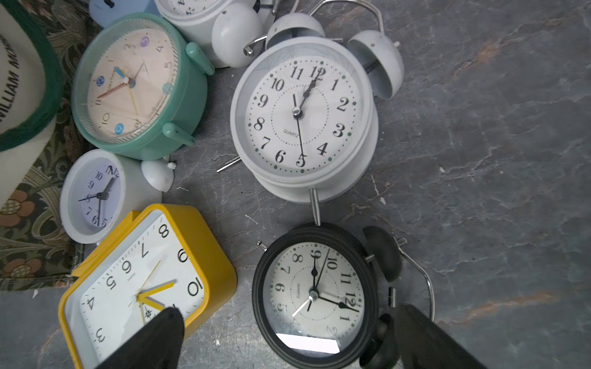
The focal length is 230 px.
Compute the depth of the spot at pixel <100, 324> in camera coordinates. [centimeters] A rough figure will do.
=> About 20 centimeters from the camera.
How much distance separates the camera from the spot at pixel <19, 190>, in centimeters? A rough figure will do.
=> 20 centimeters from the camera.
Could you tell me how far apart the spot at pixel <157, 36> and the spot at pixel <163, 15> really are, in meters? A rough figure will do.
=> They're about 0.02 meters apart.
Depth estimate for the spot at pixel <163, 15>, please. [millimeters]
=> Its depth is about 210 millimeters.
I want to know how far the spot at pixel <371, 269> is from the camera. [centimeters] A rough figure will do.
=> That's 14 centimeters.
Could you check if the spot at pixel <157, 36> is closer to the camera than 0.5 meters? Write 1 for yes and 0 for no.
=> 1
